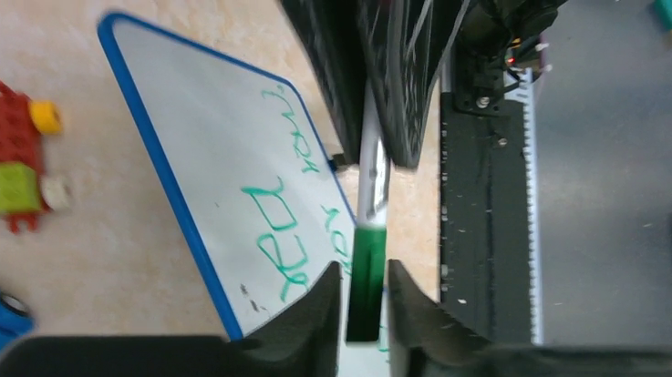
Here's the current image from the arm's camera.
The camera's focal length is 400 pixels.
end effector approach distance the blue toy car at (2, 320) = 1.7 inches
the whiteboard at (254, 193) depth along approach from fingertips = 3.6 inches
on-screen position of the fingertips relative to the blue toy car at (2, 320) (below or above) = above
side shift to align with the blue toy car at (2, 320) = left: 10.3 inches
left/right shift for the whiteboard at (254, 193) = left: 2.7 inches
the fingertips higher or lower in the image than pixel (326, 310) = higher
